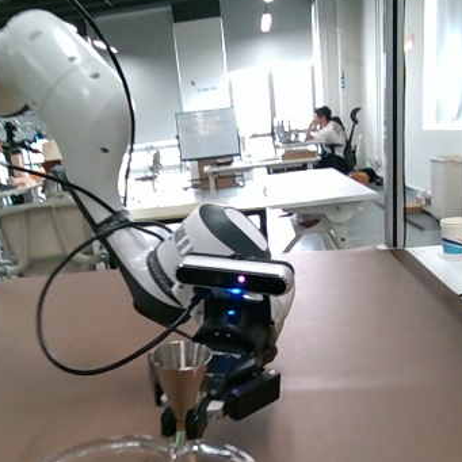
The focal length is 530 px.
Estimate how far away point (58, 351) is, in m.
0.926
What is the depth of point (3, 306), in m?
1.247
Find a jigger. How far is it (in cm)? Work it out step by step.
Position in the image: (178, 362)
Edge pixels: (156, 376), (200, 391)
Span in pixels = sqrt((200 - 156)**2 + (391 - 376)**2) = 46 px
Physical span ~ 4.1 cm
Distance = focal length * physical span / span in pixels = 530 * 4.1 / 46 = 47.2 cm
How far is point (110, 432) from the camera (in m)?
0.649
